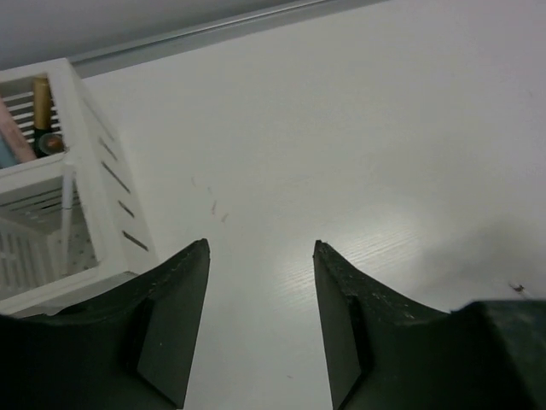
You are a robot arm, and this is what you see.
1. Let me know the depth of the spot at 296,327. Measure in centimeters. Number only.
35.1
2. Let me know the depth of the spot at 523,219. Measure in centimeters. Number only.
41.1
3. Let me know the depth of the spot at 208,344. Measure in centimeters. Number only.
34.0
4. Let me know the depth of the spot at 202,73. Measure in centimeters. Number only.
43.1
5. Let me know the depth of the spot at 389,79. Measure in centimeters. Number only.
45.2
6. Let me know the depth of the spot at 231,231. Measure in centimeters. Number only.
37.5
